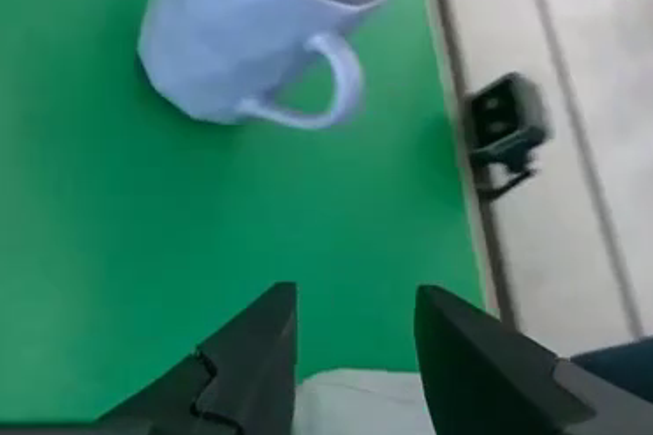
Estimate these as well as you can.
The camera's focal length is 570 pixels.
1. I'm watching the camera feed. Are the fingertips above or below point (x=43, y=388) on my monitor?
Above.
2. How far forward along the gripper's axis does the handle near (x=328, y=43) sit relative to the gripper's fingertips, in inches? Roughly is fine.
About 6 inches.
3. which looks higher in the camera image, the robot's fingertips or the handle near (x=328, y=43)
The handle near (x=328, y=43).
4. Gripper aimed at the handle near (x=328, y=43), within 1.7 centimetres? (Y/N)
N.
